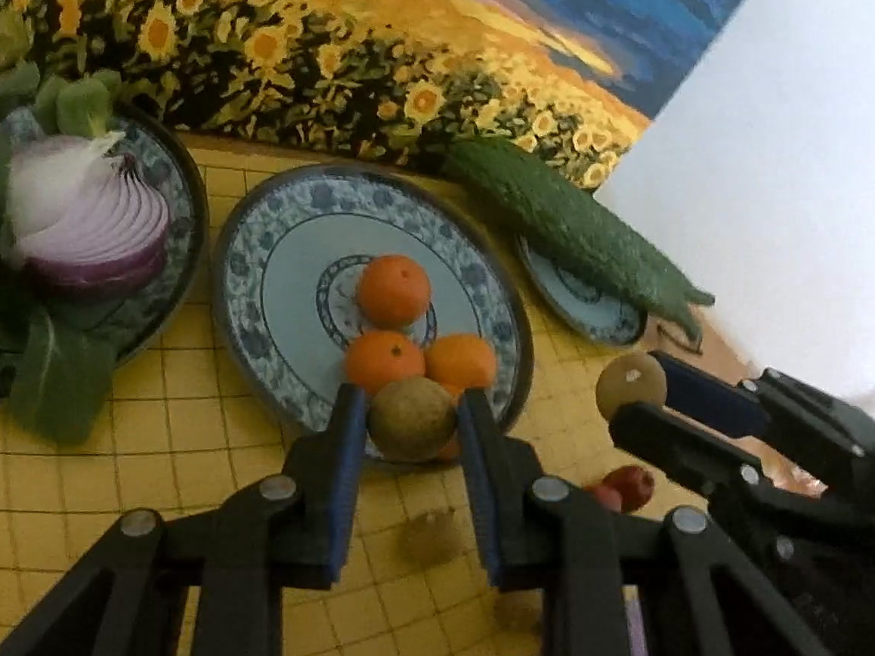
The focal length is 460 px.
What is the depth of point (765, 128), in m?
0.330
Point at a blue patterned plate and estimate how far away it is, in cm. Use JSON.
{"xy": [266, 287], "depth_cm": 21.0}
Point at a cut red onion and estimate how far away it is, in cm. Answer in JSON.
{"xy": [87, 225], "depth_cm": 13.2}
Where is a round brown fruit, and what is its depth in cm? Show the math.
Position in the image: (413, 417)
Endpoints: (412, 376), (412, 462)
Size in the image = 462 - 376 = 86 px
Actual size: about 2.3 cm
Depth = focal length * actual size / size in the image = 460 * 2.3 / 86 = 12.3 cm
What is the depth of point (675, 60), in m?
0.307
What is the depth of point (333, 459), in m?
0.088
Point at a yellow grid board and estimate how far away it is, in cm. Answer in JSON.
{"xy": [72, 491], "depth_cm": 12.4}
